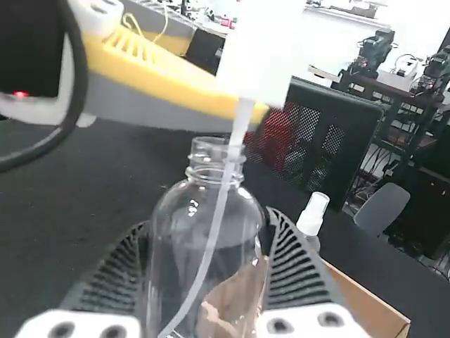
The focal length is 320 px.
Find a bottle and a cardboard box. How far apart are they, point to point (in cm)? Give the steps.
Bottle: pixel (310, 221), depth ≈ 33.4 cm
Cardboard box: pixel (380, 320), depth ≈ 32.3 cm
Difference in the image plane ≈ 11.9 cm
Depth difference = 33.4 - 32.3 = 1.1 cm
Distance = sqrt(difference in the image plane^2 + depth difference^2) = sqrt(11.9^2 + 1.1^2) = 12.0 cm
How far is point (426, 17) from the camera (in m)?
1.73
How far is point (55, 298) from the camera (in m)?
0.32
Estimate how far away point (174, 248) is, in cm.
10.6
